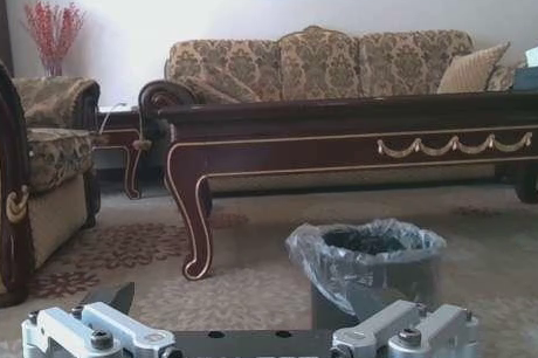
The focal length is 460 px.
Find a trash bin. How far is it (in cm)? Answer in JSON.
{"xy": [363, 267], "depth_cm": 70.4}
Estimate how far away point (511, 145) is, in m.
1.331
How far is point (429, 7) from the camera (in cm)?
329.7
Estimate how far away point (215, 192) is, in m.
2.491
